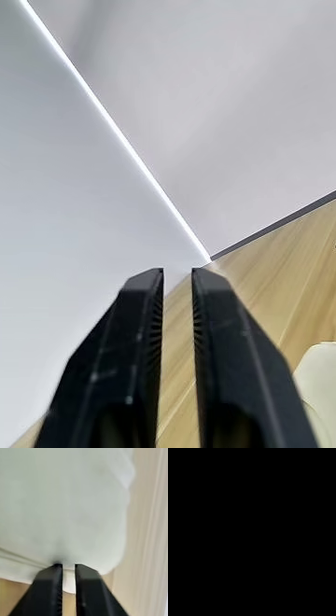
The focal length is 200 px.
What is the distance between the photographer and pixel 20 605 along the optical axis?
65mm

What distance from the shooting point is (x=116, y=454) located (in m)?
0.167

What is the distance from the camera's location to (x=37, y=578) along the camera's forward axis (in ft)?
0.251

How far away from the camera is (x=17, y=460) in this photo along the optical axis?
0.288ft

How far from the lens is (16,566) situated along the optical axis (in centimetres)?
8.7
